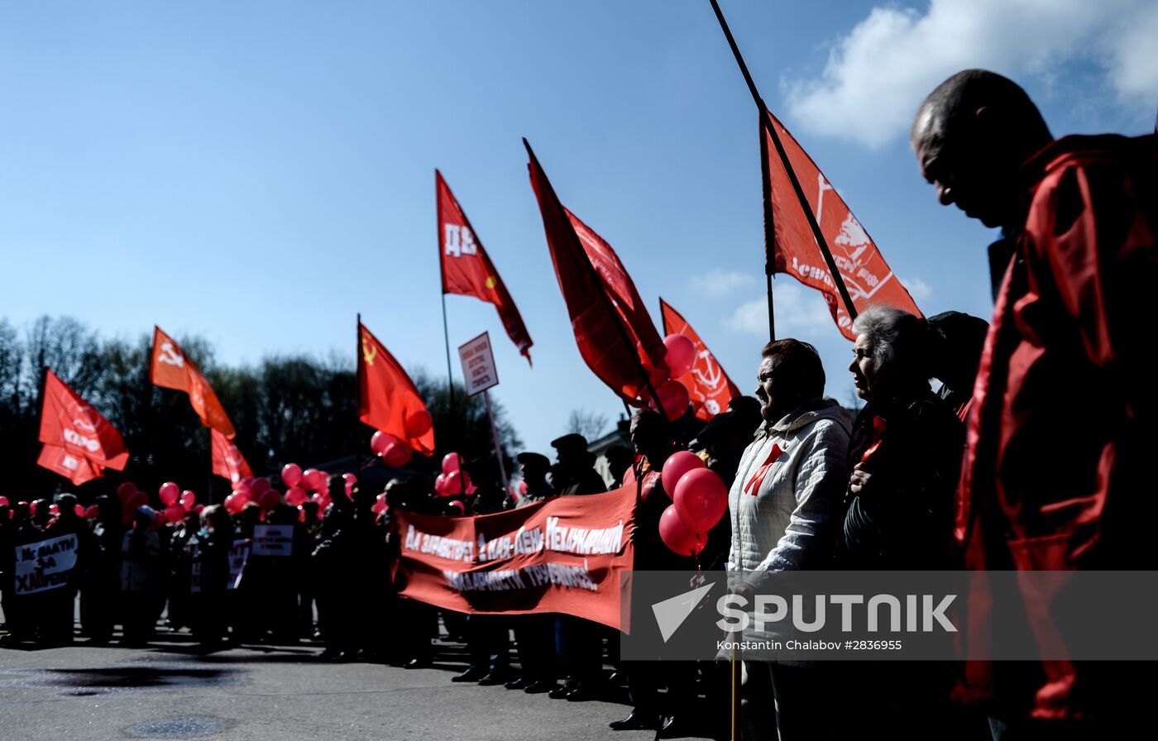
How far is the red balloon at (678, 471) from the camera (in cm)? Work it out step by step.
Edge pixels: (664, 490), (699, 457)
Real span: about 26.6 cm
Span in pixels = sqrt((699 - 664)^2 + (490 - 457)^2) = 48 px
Focal length: about 910 px
Depth = focal length * real span / span in pixels = 910 * 26.6 / 48 = 504.3 cm
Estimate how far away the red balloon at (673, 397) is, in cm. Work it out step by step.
Edge pixels: (667, 380), (682, 416)
Real span: about 31.5 cm
Span in pixels = sqrt((682 - 667)^2 + (416 - 380)^2) = 39 px
Depth = focal length * real span / span in pixels = 910 * 31.5 / 39 = 735.0 cm
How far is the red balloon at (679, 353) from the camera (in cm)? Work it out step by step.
Edge pixels: (676, 333), (676, 379)
Real span: about 38.9 cm
Span in pixels = 379 - 333 = 46 px
Depth = focal length * real span / span in pixels = 910 * 38.9 / 46 = 769.5 cm
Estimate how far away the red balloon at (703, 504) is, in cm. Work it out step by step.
Edge pixels: (699, 468), (699, 534)
Real span: about 33.8 cm
Span in pixels = 534 - 468 = 66 px
Depth = focal length * real span / span in pixels = 910 * 33.8 / 66 = 466.0 cm
